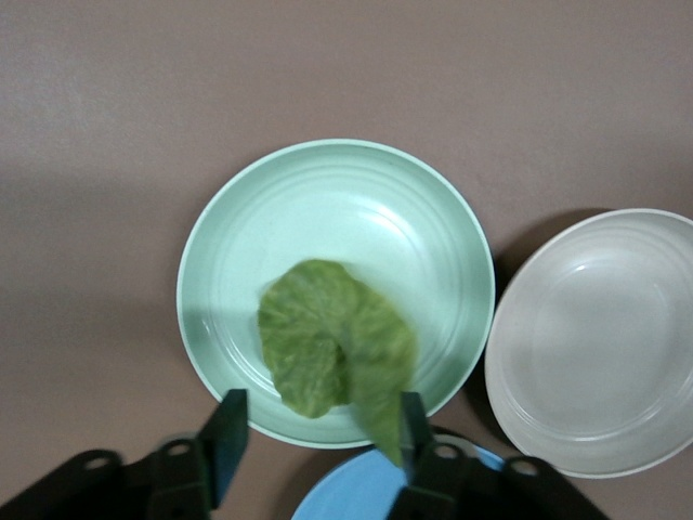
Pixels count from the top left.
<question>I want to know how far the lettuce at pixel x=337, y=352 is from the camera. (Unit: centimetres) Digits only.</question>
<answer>27.2</answer>
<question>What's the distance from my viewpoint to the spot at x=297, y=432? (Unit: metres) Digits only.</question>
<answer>0.276</answer>
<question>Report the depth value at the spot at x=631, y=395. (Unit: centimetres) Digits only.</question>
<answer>30.9</answer>
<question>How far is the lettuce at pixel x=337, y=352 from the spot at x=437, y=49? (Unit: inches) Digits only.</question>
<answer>7.9</answer>
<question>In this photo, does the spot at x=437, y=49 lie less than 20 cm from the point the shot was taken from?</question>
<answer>no</answer>
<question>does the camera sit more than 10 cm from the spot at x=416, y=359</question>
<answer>yes</answer>
